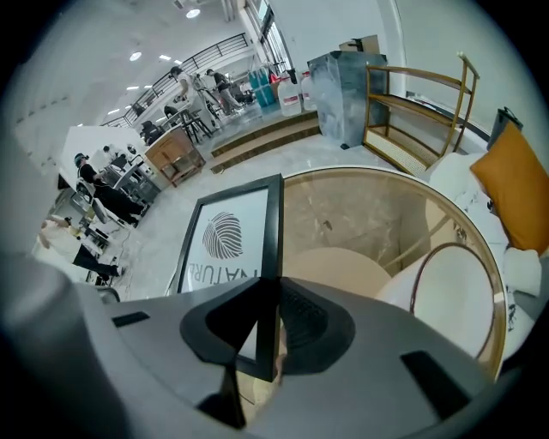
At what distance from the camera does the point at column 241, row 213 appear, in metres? 0.14 m
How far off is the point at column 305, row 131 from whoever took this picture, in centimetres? 132 cm
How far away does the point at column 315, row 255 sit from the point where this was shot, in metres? 0.39 m
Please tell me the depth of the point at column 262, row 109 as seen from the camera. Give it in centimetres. 221 cm
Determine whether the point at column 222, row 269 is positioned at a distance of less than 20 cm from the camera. yes
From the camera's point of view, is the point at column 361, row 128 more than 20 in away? yes
